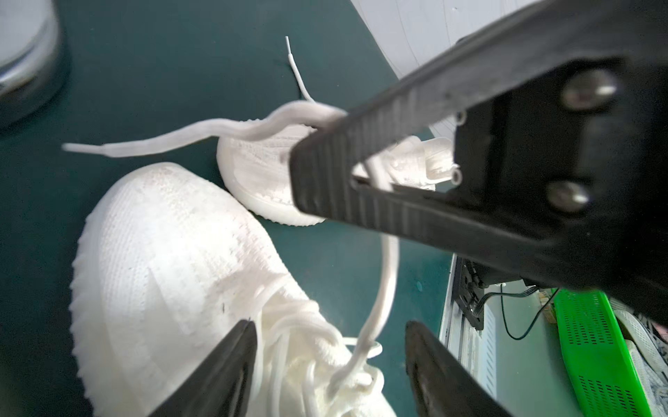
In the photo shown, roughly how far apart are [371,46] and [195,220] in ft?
1.827

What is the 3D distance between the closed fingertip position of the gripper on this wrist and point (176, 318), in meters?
0.065

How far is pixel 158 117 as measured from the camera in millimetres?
161

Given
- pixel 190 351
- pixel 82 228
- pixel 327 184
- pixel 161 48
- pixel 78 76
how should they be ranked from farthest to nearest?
1. pixel 161 48
2. pixel 78 76
3. pixel 82 228
4. pixel 190 351
5. pixel 327 184

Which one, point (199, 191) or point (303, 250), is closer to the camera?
point (199, 191)

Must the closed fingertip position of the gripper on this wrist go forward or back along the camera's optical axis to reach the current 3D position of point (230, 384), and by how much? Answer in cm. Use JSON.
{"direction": "back", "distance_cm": 2.0}

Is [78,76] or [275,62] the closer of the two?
[78,76]

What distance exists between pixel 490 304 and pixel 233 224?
478mm

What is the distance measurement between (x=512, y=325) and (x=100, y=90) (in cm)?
65.6

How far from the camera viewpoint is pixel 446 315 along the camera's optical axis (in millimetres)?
312

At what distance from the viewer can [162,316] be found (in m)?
0.095

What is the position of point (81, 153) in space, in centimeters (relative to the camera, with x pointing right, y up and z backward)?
(-13.5, 2.5, -12.6)

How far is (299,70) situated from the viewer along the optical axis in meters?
0.298

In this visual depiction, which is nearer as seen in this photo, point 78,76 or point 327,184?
point 327,184

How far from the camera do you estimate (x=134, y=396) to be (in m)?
0.085

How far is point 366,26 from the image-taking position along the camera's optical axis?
0.565 m

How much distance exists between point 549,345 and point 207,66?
2.845 feet

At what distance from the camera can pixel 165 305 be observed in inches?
3.81

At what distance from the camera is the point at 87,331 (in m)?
0.089

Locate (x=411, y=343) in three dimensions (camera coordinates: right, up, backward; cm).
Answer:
(3.1, -5.1, -9.0)

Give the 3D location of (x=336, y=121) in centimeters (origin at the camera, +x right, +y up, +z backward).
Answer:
(0.2, 2.1, -6.5)

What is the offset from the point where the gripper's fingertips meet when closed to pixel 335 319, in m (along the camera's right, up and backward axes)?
(0.004, -0.042, -0.101)

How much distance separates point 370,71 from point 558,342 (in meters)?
0.816

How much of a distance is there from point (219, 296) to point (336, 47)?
42.1cm

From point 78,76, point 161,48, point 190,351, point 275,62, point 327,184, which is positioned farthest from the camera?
point 275,62

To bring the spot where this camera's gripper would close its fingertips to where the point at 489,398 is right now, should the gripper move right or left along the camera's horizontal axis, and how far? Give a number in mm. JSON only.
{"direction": "right", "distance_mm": 41}

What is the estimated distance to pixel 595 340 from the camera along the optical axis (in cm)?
50.9
